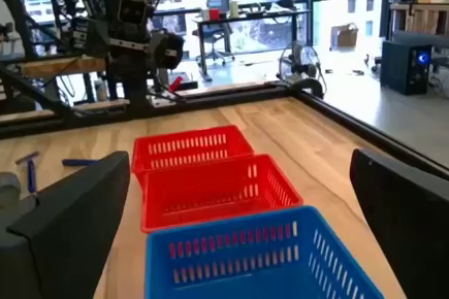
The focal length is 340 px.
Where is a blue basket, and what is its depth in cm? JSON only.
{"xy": [269, 256], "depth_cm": 30.7}
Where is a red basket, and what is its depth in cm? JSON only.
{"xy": [242, 187], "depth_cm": 42.3}
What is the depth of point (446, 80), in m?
3.381
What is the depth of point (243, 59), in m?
3.996
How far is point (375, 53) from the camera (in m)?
4.186
